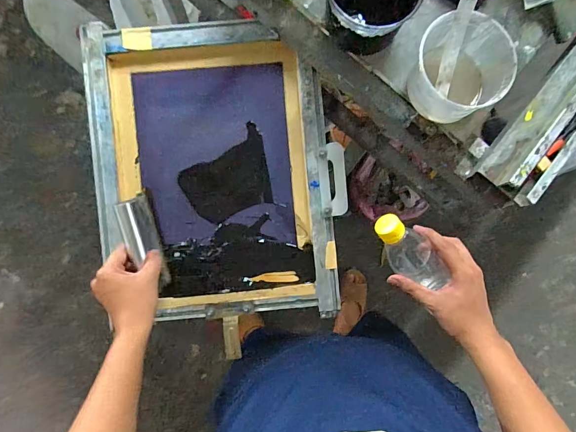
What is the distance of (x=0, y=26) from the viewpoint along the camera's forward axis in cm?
141.2

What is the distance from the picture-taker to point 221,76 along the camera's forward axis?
2.278 feet

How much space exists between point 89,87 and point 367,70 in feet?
1.544

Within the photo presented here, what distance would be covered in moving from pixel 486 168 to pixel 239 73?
17.66 inches

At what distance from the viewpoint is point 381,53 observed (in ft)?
1.865

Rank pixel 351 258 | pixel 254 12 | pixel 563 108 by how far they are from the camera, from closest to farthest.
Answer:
pixel 563 108 < pixel 254 12 < pixel 351 258

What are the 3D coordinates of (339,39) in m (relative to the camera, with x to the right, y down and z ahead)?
(0.082, -0.269, 0.587)

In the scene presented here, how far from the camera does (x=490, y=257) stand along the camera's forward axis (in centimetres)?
139.0

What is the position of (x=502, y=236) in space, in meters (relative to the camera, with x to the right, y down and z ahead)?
(0.826, 0.079, 1.364)

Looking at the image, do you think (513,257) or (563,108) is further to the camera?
(513,257)

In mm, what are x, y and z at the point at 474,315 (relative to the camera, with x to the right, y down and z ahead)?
(226, 121, 422)

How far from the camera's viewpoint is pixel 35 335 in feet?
4.590

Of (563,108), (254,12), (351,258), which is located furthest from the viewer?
(351,258)

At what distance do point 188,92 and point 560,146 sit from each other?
0.620m

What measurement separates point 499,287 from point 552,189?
417mm

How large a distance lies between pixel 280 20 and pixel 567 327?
1.551 meters

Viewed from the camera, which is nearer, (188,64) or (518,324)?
(188,64)

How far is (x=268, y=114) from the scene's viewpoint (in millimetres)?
678

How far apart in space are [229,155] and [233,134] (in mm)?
38

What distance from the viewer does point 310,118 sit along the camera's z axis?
657 millimetres

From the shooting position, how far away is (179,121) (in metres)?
0.696

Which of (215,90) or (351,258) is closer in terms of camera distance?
(215,90)

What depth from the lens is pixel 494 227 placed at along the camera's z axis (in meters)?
1.375
